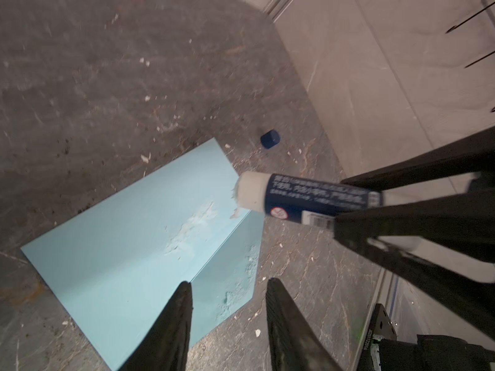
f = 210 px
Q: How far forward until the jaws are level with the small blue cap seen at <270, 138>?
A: 28.1 centimetres
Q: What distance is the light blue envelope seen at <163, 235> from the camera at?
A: 20.8 centimetres
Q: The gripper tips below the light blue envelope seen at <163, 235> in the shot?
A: yes
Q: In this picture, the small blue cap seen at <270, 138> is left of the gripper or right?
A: right
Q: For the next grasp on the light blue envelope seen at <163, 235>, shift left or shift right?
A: left
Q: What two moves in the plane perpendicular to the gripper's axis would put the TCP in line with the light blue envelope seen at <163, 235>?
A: 6.5 centimetres left / 5.5 centimetres down
